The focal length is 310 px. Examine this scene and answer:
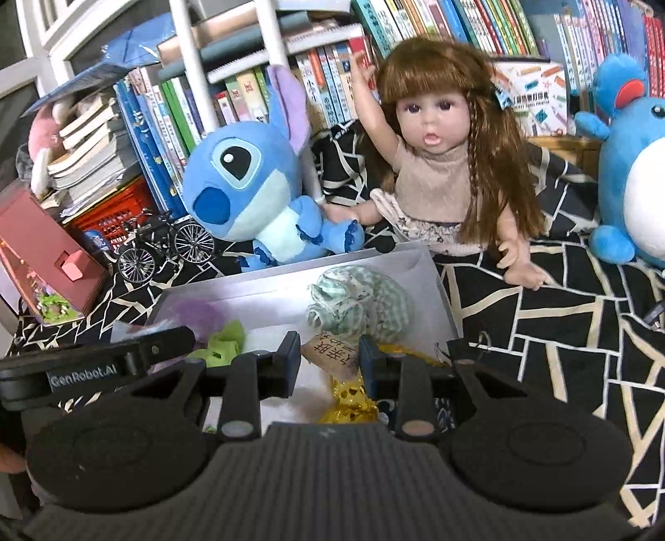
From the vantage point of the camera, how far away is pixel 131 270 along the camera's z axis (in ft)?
1.395

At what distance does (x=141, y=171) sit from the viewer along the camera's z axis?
16.25 inches

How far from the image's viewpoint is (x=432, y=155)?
10.28 inches

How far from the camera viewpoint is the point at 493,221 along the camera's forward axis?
26.7cm

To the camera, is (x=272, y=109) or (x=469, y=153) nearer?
(x=469, y=153)

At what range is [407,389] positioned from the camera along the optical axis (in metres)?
0.079

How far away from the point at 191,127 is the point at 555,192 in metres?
0.489

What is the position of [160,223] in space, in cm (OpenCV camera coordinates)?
(-25.3, -6.4, 41.4)

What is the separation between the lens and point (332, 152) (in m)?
0.374

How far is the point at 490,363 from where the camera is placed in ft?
0.698

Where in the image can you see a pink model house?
(46, 258)

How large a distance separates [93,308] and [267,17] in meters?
0.516

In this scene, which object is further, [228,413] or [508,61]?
[508,61]

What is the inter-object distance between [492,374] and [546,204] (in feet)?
1.038

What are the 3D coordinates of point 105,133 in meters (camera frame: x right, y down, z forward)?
(-0.322, -0.191, 0.330)

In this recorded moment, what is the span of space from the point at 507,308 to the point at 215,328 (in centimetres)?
28.1

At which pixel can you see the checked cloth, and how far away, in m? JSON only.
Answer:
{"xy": [358, 304], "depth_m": 0.199}

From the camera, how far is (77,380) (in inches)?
3.84

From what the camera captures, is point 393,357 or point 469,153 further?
point 469,153
